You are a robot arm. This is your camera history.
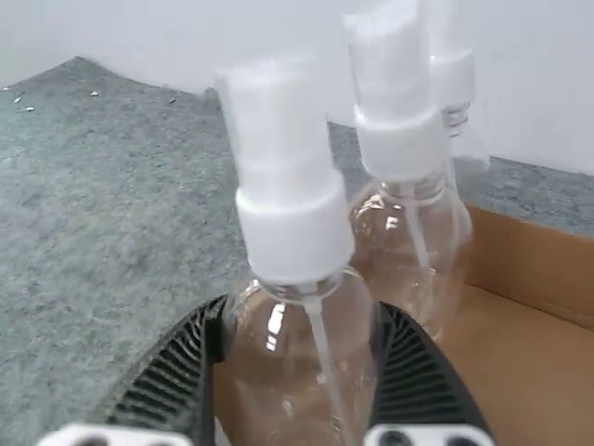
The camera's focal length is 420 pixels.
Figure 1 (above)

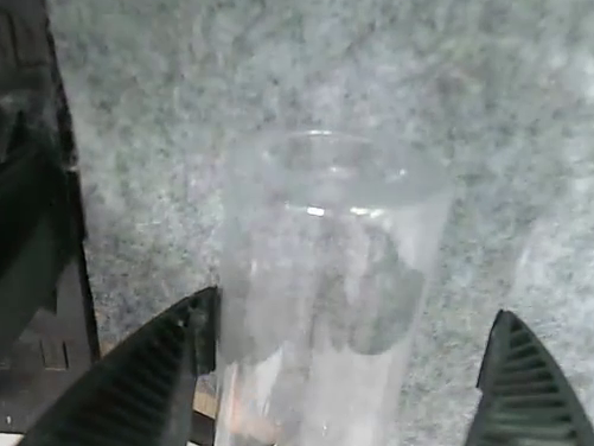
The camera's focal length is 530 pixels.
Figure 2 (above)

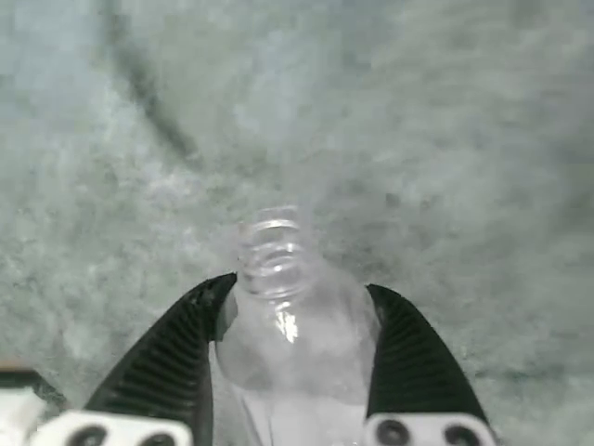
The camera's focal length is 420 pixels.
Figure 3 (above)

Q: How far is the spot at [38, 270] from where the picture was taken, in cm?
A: 13.5
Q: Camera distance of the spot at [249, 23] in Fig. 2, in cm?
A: 11.5
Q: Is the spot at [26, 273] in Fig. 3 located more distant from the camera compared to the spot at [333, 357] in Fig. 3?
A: Yes
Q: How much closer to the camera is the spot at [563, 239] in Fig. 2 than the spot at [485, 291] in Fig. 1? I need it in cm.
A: 8.7
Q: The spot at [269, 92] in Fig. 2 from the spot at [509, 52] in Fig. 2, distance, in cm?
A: 5.3
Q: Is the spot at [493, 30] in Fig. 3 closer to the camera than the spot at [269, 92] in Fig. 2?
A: Yes
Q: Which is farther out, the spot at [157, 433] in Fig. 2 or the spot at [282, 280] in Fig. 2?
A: spot at [282, 280] in Fig. 2
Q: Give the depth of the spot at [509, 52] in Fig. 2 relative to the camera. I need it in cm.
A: 11.9
